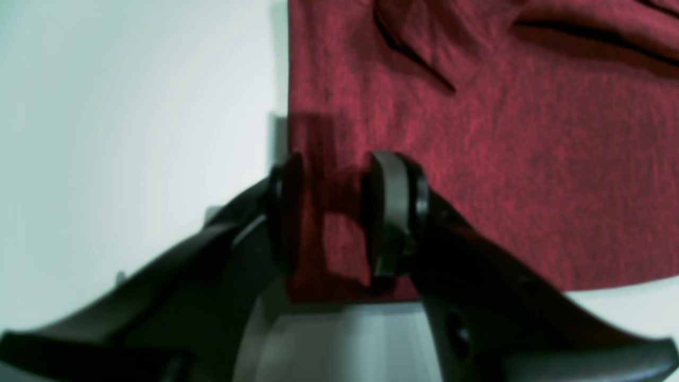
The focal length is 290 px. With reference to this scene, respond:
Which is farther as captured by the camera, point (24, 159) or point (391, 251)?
point (24, 159)

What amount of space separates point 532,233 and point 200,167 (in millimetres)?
139

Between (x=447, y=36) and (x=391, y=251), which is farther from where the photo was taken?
(x=447, y=36)

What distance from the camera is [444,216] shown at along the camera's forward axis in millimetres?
82

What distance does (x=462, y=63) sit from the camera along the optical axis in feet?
0.398

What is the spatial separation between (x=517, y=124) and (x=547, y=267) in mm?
61

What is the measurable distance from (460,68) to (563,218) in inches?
2.99

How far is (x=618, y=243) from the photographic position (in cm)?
11.9

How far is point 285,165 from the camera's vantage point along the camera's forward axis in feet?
0.292

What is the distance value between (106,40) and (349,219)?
131mm

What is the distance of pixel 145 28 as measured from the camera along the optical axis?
122 millimetres

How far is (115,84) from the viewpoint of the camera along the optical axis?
0.122m

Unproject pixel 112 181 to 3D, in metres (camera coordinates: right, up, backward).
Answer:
(-0.097, 0.005, -0.119)

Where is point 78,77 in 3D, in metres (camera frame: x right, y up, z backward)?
(-0.116, 0.050, -0.123)

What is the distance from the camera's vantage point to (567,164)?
121 millimetres

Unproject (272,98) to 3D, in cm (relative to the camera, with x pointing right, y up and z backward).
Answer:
(-3.0, 3.9, -11.8)

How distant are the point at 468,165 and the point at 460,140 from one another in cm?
1.1

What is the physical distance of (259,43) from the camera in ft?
0.393

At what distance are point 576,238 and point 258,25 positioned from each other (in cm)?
16.0

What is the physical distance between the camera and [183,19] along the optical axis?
0.400ft

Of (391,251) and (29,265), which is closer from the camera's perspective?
(391,251)
